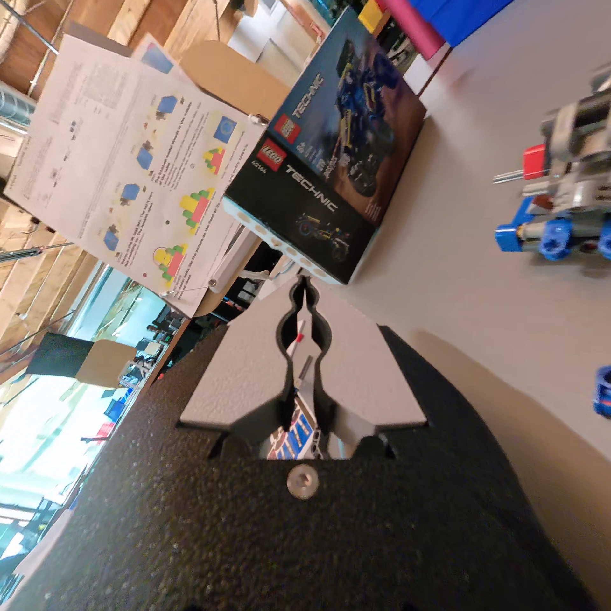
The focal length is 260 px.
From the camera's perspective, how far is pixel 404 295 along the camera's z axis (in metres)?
0.186

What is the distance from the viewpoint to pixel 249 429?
0.217ft

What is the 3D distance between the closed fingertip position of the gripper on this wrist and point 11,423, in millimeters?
7465

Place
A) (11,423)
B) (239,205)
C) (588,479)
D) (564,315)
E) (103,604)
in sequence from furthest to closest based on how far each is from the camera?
1. (11,423)
2. (239,205)
3. (564,315)
4. (588,479)
5. (103,604)

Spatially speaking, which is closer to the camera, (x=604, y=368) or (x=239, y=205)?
(x=604, y=368)

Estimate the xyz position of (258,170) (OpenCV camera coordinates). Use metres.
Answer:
(-0.039, -0.113, 0.215)

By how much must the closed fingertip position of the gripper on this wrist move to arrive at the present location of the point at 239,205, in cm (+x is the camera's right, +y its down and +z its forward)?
(-5.4, -6.8, 5.7)

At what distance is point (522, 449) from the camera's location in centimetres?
9.3

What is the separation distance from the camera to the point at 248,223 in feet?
0.746

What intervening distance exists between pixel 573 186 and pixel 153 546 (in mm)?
145

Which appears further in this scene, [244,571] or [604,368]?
[604,368]

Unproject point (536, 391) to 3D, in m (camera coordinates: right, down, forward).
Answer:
(0.089, 0.033, 0.098)

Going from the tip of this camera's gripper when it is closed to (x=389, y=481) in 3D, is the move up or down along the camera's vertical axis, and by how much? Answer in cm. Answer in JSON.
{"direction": "down", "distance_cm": 4.9}

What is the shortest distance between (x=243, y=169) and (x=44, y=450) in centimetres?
703.9

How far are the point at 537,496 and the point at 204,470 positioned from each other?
4.19 inches

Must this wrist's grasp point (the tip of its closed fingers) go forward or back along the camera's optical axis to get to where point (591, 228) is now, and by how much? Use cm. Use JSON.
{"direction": "back", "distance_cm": 6.2}

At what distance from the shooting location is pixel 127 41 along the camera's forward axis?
12.655ft

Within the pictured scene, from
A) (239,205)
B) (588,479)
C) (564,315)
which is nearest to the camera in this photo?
(588,479)

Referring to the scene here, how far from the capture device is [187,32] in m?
4.822

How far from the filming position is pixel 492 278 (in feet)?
0.450

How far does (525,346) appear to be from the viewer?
0.358 feet

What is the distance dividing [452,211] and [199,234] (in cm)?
31.6

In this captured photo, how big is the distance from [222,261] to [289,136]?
177 mm

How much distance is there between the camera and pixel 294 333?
10.9 cm

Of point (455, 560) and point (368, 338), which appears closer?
point (455, 560)

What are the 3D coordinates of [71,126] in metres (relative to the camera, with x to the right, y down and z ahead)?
(-0.369, -0.283, 0.405)

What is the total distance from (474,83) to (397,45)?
5.366 m
